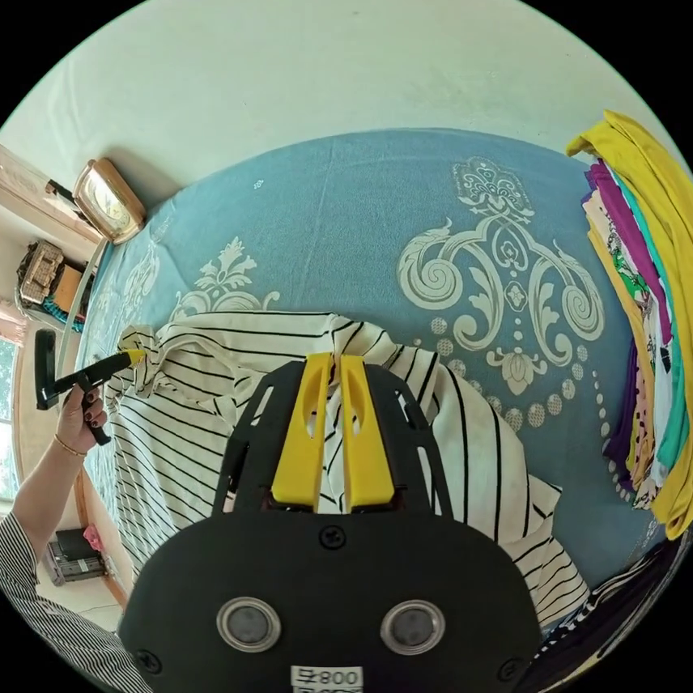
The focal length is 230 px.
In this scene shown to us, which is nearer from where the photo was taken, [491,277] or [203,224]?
[491,277]

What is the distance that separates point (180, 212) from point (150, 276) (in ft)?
0.82

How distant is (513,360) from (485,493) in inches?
6.00

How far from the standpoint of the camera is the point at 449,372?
9.09 inches

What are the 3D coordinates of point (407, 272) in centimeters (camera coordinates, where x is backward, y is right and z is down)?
(-29.6, 8.3, -10.1)

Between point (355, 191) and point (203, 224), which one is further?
point (203, 224)

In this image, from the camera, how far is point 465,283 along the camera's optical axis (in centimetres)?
26.9

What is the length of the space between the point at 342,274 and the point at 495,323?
0.711 ft

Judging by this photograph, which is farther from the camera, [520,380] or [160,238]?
[160,238]

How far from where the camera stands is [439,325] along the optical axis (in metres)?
0.27

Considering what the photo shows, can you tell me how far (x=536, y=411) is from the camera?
0.20 metres

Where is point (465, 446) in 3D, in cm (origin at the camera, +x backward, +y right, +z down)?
(-18.7, 11.5, 9.3)

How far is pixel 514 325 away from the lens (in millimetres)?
239

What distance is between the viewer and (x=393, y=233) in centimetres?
31.8

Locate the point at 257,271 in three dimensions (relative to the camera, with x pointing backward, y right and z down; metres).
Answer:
(-0.375, -0.156, -0.135)

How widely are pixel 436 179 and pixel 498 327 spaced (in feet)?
0.92

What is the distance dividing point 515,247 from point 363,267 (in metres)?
0.23

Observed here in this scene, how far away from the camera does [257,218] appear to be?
0.42 meters

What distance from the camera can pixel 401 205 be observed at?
0.33m

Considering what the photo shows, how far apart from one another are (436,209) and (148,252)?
0.91 meters

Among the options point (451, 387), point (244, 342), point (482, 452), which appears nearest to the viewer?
point (482, 452)

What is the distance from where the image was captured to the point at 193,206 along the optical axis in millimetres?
553

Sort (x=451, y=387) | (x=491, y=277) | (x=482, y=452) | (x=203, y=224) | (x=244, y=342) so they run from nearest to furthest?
(x=482, y=452) → (x=451, y=387) → (x=491, y=277) → (x=244, y=342) → (x=203, y=224)
